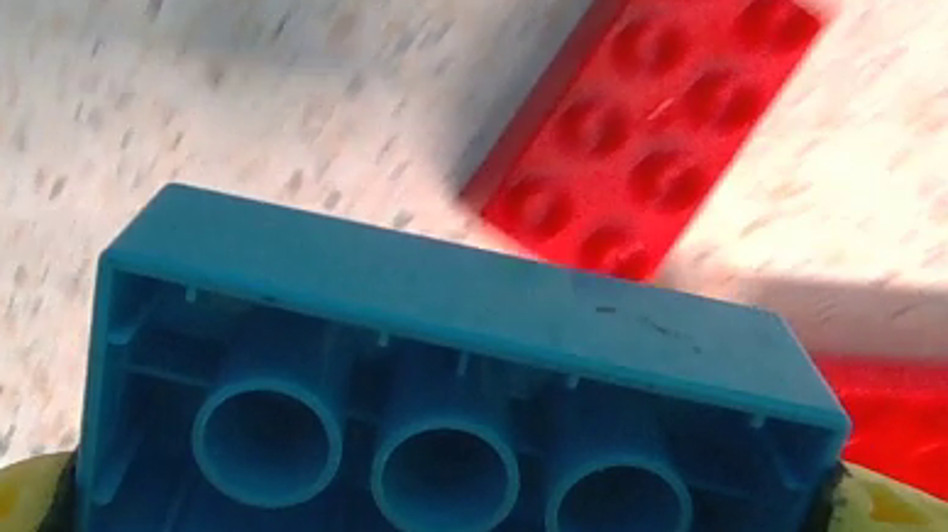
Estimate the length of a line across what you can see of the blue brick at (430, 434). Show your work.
True size ≈ 6.1 cm
Endpoints: (92, 370), (807, 506)
Size in pixels = sqrt((807 - 92)^2 + (506 - 370)^2) = 728 px
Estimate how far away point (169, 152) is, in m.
0.17
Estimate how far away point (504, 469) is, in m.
0.08
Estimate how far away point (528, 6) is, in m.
0.17
